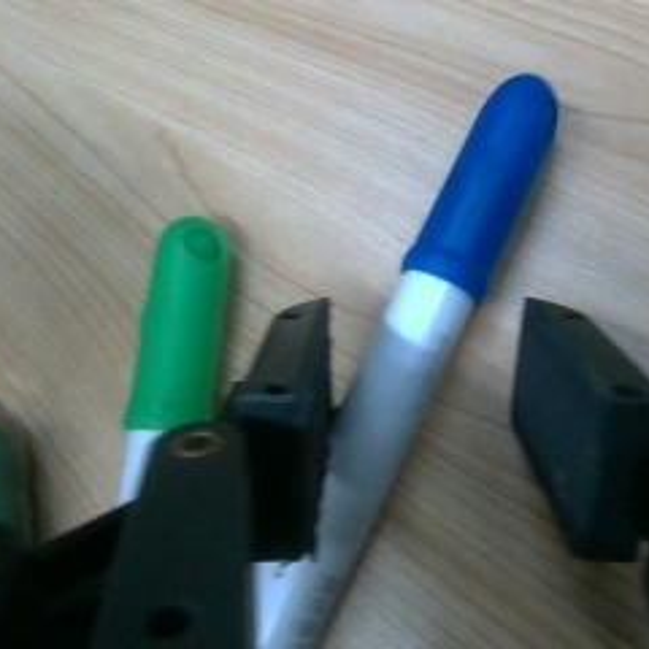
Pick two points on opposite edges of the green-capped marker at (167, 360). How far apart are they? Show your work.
True size ≈ 1.6 cm
Endpoints: (138, 356), (218, 367)
Apparent size = √((218 − 138)² + (367 − 356)²) = 81 px
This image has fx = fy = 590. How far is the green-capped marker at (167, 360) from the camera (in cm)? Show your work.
Distance = focal length × true size ÷ apparent size = 590 × 1.6 ÷ 81 = 11.7 cm
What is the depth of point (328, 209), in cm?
13.5
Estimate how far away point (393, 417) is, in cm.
10.7
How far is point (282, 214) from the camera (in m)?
0.138
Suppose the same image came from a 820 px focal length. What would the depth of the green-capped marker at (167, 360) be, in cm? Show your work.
Distance = focal length × true size ÷ apparent size = 820 × 1.6 ÷ 81 = 16.2 cm
